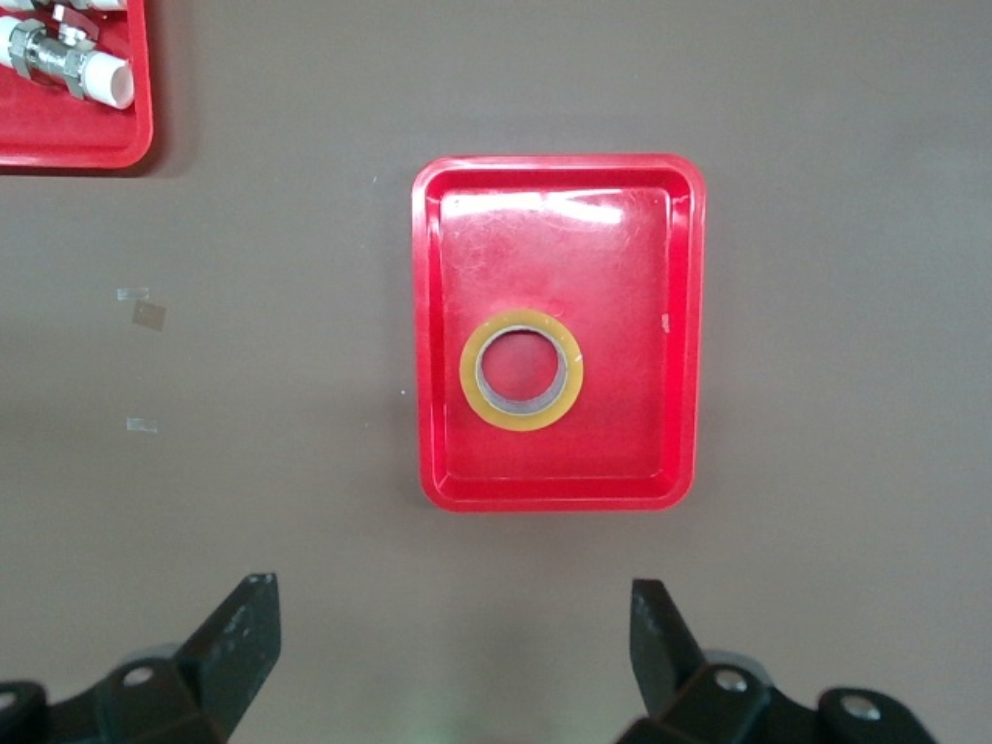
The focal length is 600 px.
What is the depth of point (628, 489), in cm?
59.4
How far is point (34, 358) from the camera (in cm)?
59.1
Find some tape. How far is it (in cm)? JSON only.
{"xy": [527, 416], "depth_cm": 54.8}
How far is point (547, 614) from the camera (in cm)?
63.4
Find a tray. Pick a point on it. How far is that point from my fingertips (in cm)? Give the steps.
Where the fingertips would meet: at (460, 592), depth ≈ 16.4 cm
Tray: at (558, 248), depth ≈ 57.2 cm
Forward = object depth − fingertip depth = 57.2 − 16.4 = 40.8 cm
Right of the fingertips ≈ 6.7 cm
Down from the fingertips ≈ -17.9 cm
Straight-line distance = √(forward² + right² + down²) = √(40.8² + 6.7² + (-17.9)²) = 45.1 cm
